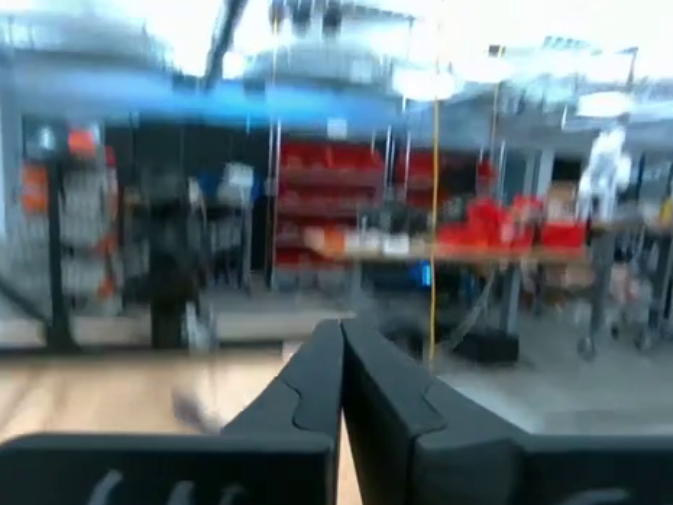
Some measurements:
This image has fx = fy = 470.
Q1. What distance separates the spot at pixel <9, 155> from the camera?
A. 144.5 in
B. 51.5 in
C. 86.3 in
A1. A

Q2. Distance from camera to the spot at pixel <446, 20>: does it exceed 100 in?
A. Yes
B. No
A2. A

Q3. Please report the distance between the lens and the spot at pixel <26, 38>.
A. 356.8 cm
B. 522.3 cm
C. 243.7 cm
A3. A

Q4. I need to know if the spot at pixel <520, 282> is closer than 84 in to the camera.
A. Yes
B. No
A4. B

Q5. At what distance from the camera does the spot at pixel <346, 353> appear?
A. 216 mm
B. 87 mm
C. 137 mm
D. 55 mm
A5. B

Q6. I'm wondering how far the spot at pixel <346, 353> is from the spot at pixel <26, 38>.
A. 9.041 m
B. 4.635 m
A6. B

